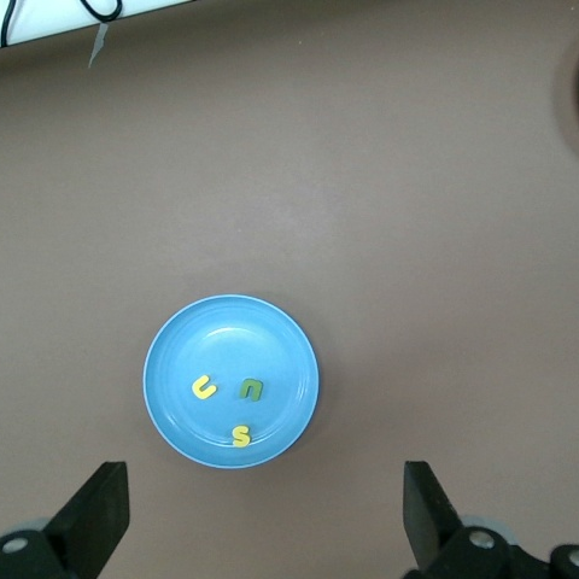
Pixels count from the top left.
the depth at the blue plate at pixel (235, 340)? 21in.
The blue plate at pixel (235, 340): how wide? 8in.
